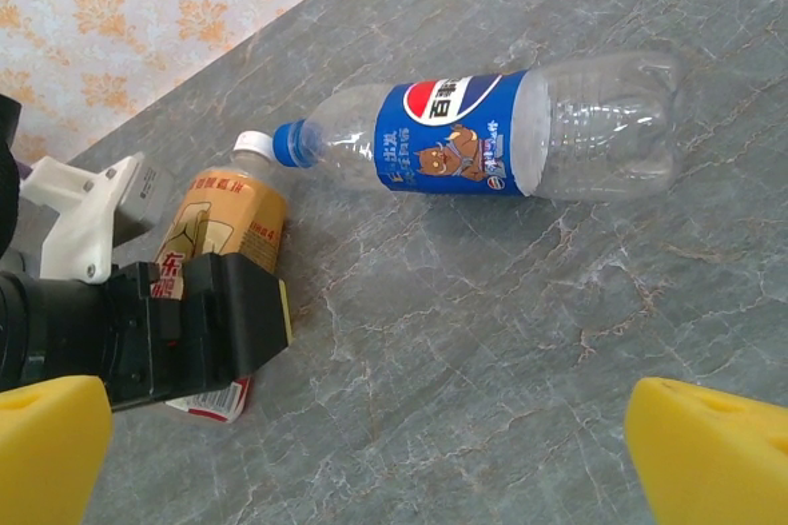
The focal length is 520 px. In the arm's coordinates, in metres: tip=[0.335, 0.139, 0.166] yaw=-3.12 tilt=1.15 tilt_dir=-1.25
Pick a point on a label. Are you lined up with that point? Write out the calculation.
Label: pixel (442, 130)
Where the gripper would land if lowered straight down: (581, 487)
Offset right in the picture ≈ -0.018 m
Offset up in the picture ≈ 0.149 m
Picture right, in the arm's axes = (cos(yaw), sin(yaw)) = (cos(-3.12), sin(-3.12)) = (-1.000, -0.022)
Picture up, in the arm's axes = (-sin(yaw), cos(yaw)) = (0.022, -1.000)
Move = offset right × picture right + offset up × picture up = -0.018 × (-1.000, -0.022) + 0.149 × (0.022, -1.000) = (0.021, -0.149) m
Goal = tip + move = (0.335, 0.139) + (0.021, -0.149) = (0.356, -0.010) m
Length of the move = √(0.021² + (-0.149)²) = 0.150 m
Lined up (within 0.02 m)? 0.150 ≥ 0.02, so no
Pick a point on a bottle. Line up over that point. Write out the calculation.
Bottle: pixel (569, 130)
Where the gripper would land if lowered straight down: (581, 487)
Offset right in the picture ≈ 0.036 m (measured parallel to the ground, though from here the point appears left of the landing spot)
Offset up in the picture ≈ 0.126 m
Picture right, in the arm's axes = (cos(yaw), sin(yaw)) = (cos(-3.12), sin(-3.12)) = (-1.000, -0.022)
Picture up, in the arm's axes = (-sin(yaw), cos(yaw)) = (0.022, -1.000)
Move = offset right × picture right + offset up × picture up = 0.036 × (-1.000, -0.022) + 0.126 × (0.022, -1.000) = (-0.033, -0.127) m
Goal = tip + move = (0.335, 0.139) + (-0.033, -0.127) = (0.302, 0.012) m
Length of the move = √((-0.033)² + (-0.127)²) = 0.131 m
Lined up before the move (within 0.02 m)? 0.131 ≥ 0.02, so no
